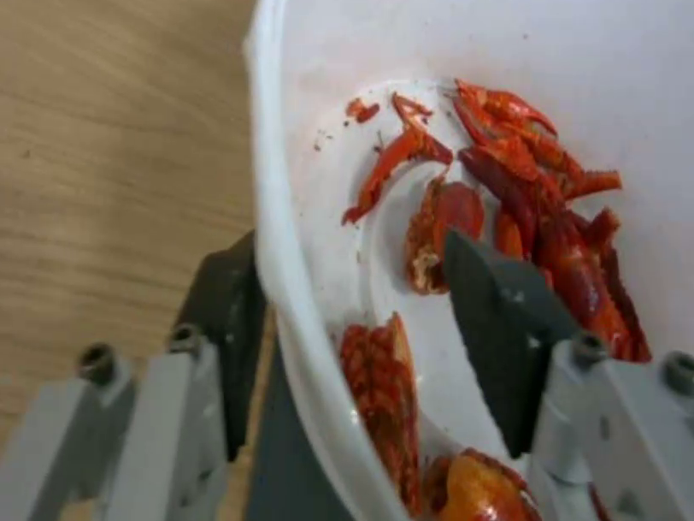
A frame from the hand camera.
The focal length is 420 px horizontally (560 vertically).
In this image, the depth of the bowl seen at x=514, y=33 is roughly 206 mm.
In this image, the depth of the scraps seen at x=532, y=196 is roughly 202 mm.
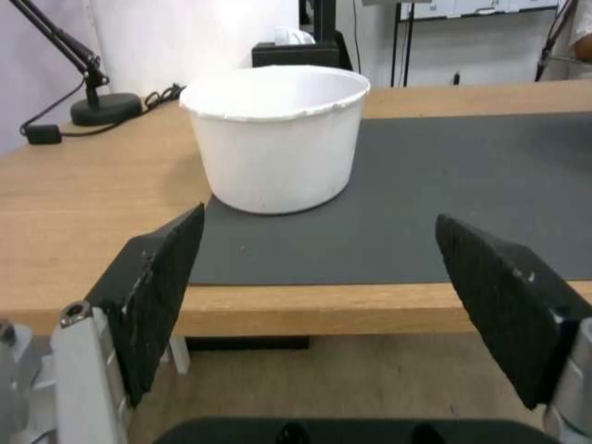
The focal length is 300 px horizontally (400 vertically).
In this image, the depth of the bowl seen at x=277, y=139 is roughly 295 mm.
In this image, the depth of the spot at pixel x=180, y=239 is roughly 107 mm.
